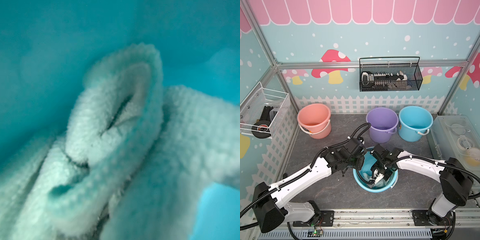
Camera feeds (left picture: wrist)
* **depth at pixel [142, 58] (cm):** 6.1
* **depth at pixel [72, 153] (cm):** 6.8
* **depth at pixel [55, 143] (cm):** 7.5
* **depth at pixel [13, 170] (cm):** 6.8
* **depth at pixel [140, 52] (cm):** 6.1
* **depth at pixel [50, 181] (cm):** 6.6
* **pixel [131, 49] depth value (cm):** 6.2
